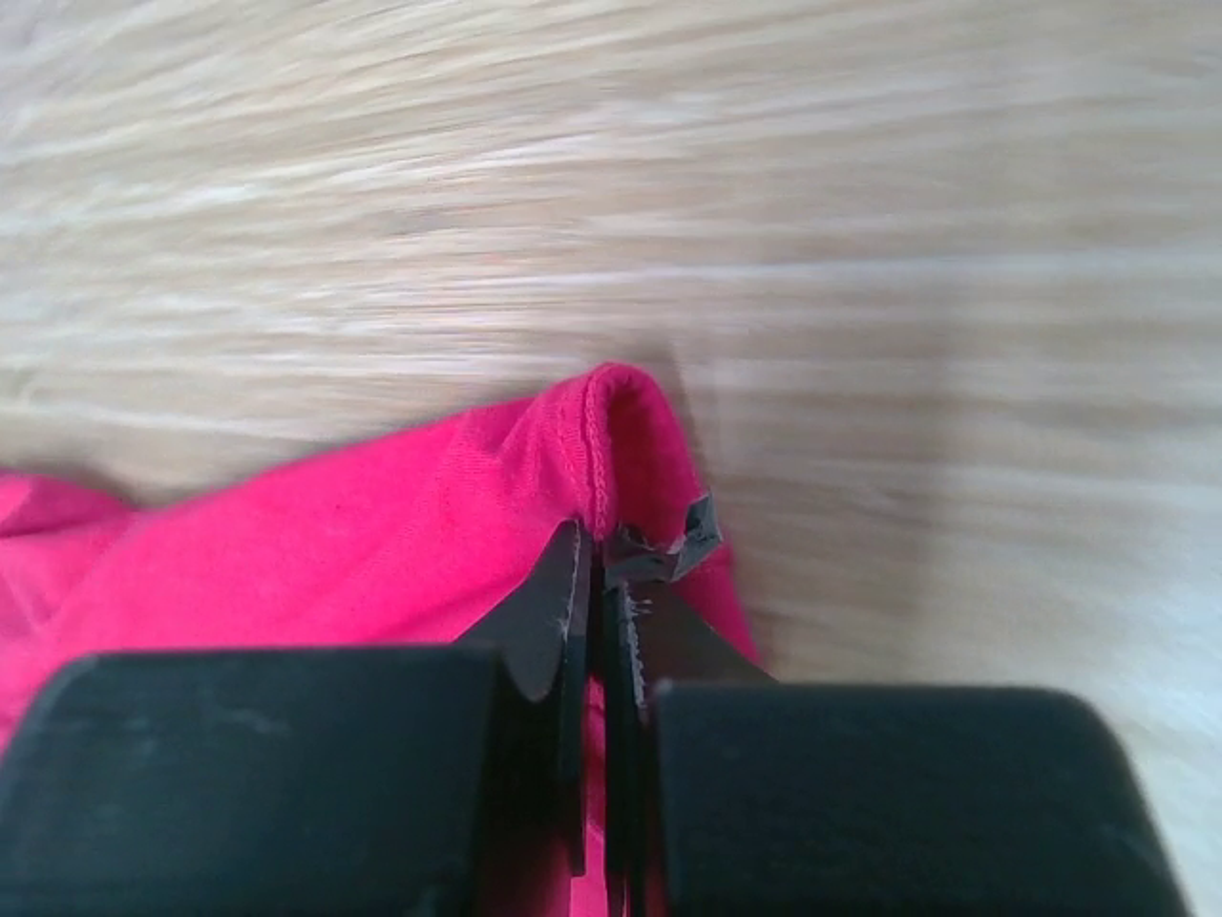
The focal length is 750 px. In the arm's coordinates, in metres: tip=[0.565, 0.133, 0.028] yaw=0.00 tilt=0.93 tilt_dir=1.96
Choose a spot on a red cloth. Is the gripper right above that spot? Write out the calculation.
Red cloth: pixel (388, 539)
Spot straight below the gripper: (616, 542)
Error right in the picture ≈ -0.057 m
Error up in the picture ≈ -0.003 m
Picture right, in the arm's axes = (cos(yaw), sin(yaw)) = (cos(0.00), sin(0.00)) = (1.000, 0.000)
Picture up, in the arm's axes = (-sin(yaw), cos(yaw)) = (0.000, 1.000)
Move = error right × picture right + error up × picture up = -0.057 × (1.000, 0.000) + (-0.003) × (0.000, 1.000) = (-0.057, -0.003) m
Target = tip + move = (0.565, 0.133) + (-0.057, -0.003) = (0.508, 0.130) m
Length of the move = √((-0.057)² + (-0.003)²) = 0.057 m
Lined up (within 0.02 m)? 0.057 ≥ 0.02, so no
